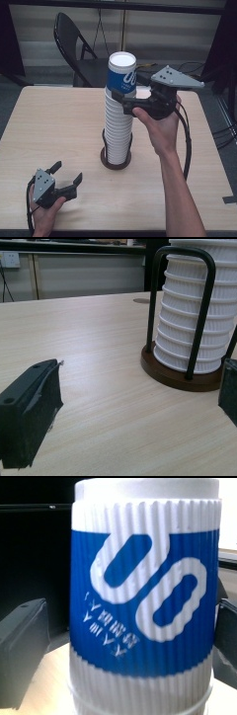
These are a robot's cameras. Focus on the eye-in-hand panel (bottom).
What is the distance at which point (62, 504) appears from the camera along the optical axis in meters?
1.288

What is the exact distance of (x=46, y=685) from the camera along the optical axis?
19.31 inches

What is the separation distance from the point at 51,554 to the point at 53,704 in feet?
3.441

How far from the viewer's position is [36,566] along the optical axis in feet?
4.200

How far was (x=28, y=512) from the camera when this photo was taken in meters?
1.164

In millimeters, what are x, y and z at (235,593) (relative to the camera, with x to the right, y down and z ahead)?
(803, -24, 1492)

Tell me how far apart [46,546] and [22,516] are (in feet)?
0.686

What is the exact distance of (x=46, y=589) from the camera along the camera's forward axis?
1.363 metres

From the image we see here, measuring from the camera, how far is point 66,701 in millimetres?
452

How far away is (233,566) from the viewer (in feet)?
3.592

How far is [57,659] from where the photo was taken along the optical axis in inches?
22.63

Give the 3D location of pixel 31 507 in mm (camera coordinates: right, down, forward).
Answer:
(-481, -493, 1162)

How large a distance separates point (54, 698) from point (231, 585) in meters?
1.421

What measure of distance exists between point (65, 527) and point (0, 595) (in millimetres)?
562

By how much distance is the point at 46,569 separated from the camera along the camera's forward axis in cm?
133.4

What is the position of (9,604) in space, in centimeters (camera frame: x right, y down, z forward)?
(-63.4, 4.9, 122.6)

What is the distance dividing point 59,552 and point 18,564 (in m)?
0.270
